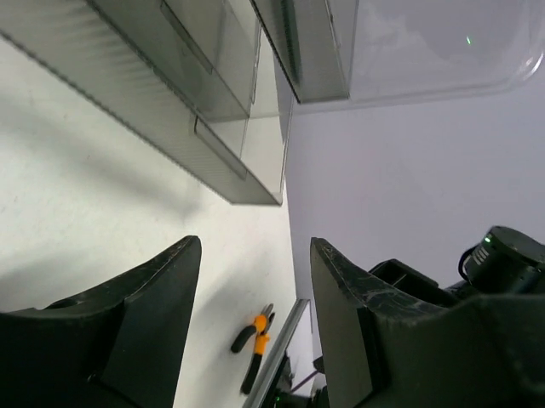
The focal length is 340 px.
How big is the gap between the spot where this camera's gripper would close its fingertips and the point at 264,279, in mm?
408

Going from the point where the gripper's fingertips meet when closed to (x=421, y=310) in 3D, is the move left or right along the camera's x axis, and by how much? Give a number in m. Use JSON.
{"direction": "right", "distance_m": 0.038}

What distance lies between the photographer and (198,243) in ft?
0.484

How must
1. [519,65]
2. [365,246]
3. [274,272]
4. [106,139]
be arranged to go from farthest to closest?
[365,246]
[274,272]
[519,65]
[106,139]

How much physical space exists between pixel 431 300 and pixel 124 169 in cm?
27.5

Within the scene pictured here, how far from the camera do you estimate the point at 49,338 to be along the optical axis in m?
0.049

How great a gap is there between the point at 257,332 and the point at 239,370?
0.213 ft

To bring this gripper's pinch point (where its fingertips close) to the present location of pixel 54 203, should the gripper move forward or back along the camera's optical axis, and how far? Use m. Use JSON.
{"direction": "forward", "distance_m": 0.054}

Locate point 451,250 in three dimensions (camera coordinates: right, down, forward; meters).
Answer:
(0.373, 0.087, 0.667)

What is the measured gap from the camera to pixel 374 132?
658 mm

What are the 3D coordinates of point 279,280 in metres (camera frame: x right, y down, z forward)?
(0.025, 0.135, 0.620)

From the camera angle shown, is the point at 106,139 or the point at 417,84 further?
the point at 417,84

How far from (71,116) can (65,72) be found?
0.292 feet

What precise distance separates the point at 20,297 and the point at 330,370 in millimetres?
177

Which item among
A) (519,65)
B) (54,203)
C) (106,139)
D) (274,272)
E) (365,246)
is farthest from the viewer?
(365,246)

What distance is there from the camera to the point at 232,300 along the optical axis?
43.6cm

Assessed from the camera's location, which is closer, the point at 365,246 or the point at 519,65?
the point at 519,65

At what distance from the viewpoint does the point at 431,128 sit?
0.623 metres

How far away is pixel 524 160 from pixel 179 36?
0.626 metres

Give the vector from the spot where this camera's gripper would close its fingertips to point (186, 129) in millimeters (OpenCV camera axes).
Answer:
(-36, -57, 22)

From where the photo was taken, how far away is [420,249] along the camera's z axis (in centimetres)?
68.7

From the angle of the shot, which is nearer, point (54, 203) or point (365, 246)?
point (54, 203)

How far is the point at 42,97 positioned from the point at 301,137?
557mm

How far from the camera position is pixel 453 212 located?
0.648 m

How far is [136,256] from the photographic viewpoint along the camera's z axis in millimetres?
271

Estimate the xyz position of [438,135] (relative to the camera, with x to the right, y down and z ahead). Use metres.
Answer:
(0.322, -0.134, 0.622)

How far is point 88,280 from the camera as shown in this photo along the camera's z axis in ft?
0.742
